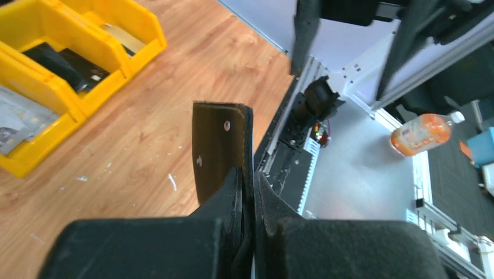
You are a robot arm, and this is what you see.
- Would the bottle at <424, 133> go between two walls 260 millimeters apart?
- Yep.
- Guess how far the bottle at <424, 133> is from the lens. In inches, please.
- 30.1 inches, roughly.
